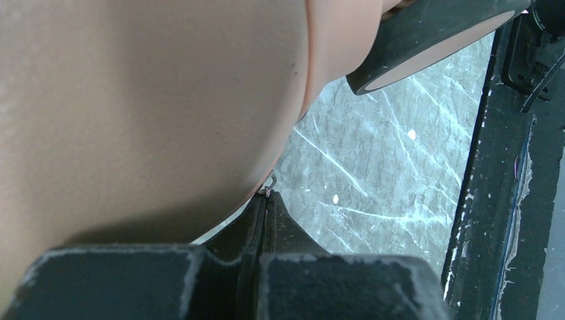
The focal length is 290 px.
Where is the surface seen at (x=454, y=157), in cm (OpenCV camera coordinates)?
(18.3, -0.4, 30.3)

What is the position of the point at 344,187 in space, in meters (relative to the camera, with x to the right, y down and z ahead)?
(0.060, 0.024, 0.272)

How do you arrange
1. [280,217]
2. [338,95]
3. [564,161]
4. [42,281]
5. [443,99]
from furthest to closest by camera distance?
[564,161] > [443,99] > [338,95] > [280,217] > [42,281]

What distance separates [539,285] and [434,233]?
14.2 centimetres

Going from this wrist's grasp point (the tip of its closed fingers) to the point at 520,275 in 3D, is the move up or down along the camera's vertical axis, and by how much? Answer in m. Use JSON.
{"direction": "down", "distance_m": 0.105}

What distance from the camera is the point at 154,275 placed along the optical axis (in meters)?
0.031

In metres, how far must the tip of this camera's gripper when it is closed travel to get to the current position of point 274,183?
0.097

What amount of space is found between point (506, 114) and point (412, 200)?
6.21 inches

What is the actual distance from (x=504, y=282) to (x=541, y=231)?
2.97 inches

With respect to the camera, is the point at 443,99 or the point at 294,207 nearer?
the point at 294,207

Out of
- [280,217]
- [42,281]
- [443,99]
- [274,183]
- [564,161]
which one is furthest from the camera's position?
[564,161]

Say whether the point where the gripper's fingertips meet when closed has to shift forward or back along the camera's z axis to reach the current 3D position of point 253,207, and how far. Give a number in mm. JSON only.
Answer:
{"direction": "back", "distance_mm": 36}

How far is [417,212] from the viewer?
0.288 m

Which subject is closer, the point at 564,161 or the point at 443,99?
the point at 443,99

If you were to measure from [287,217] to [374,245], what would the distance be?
0.201 metres

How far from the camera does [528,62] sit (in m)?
0.324

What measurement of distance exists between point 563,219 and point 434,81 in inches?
8.72

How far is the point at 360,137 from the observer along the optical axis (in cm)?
28.0

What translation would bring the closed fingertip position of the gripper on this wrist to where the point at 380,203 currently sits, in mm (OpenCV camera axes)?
(103, 23, 130)

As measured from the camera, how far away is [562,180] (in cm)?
33.0

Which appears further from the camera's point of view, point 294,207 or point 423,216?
point 423,216

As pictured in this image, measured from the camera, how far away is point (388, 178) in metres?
0.283

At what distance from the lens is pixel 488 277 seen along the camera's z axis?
300 mm

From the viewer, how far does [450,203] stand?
298mm

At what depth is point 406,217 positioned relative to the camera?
285 millimetres

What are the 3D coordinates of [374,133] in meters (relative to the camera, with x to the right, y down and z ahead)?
(0.091, -0.028, 0.283)

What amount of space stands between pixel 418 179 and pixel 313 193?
11.3 centimetres
